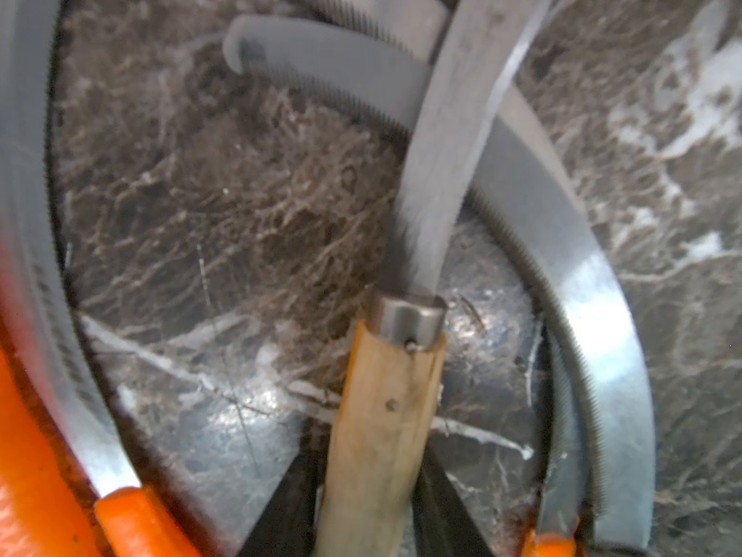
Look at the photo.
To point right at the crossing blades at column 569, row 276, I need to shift 46 millimetres to the right and 56 millimetres up.
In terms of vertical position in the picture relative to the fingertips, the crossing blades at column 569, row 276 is further up.
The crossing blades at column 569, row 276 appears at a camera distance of 73 millimetres.
